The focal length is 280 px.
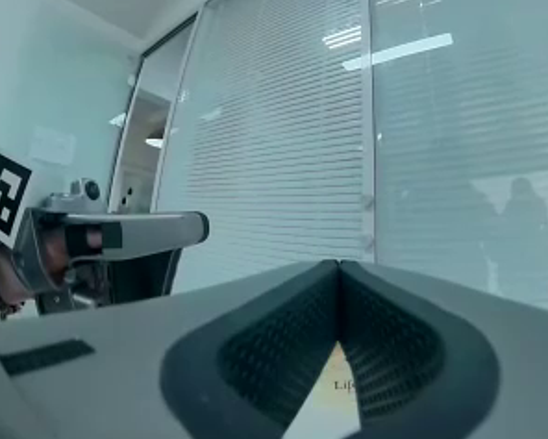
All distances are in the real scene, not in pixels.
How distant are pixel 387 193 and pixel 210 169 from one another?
2.410ft

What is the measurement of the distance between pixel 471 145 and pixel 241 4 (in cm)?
128.9

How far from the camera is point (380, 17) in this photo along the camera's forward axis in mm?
622

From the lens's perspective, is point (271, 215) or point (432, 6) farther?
point (271, 215)

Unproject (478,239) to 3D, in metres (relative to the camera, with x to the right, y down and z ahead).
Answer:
(0.403, 0.067, 0.485)

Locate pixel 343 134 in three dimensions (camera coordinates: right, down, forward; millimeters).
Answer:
(184, -225, 712)

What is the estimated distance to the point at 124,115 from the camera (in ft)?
6.478

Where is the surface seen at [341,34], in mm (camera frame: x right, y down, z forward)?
(195, -577, 727)

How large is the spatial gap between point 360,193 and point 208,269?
643 mm

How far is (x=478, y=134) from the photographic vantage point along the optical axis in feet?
1.541

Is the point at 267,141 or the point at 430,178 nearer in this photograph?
the point at 430,178

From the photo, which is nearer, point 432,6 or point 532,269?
point 532,269

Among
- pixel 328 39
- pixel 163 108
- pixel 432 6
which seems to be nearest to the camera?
pixel 432 6

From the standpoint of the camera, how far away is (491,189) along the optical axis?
46.0cm

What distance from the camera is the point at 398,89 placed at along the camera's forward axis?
0.593m

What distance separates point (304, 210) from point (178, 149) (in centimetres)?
81.0

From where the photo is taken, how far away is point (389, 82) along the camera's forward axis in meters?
0.609

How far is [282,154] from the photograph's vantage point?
2.830ft

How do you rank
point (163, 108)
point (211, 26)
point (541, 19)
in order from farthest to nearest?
point (163, 108) > point (211, 26) > point (541, 19)

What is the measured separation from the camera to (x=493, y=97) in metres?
0.438

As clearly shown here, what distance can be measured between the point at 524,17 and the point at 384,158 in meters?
0.502

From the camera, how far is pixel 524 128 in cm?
40.0

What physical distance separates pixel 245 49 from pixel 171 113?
550 millimetres
